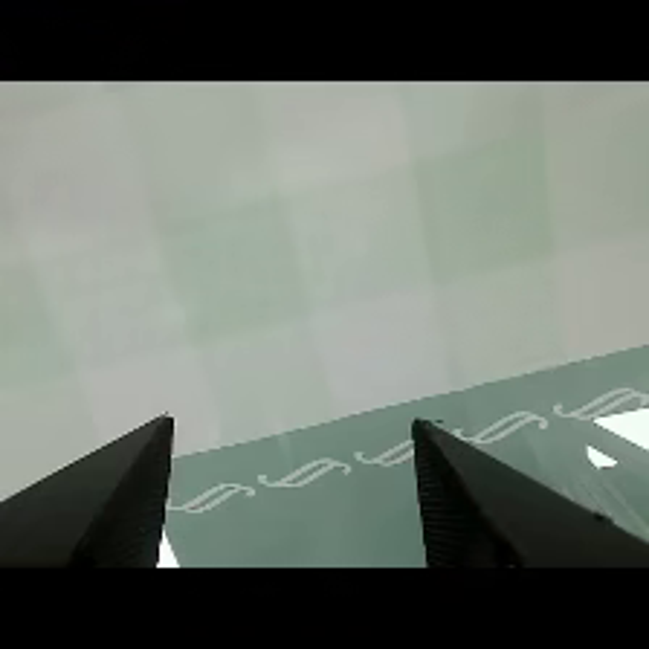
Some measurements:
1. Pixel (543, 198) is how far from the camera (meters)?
0.208 meters
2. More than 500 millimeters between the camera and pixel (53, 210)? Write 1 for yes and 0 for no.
0
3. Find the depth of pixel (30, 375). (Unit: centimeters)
22.5 centimeters
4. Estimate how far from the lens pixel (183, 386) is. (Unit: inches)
9.0 inches
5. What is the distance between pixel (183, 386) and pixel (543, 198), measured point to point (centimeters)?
12.7 centimeters
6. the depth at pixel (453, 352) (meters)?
0.227 meters
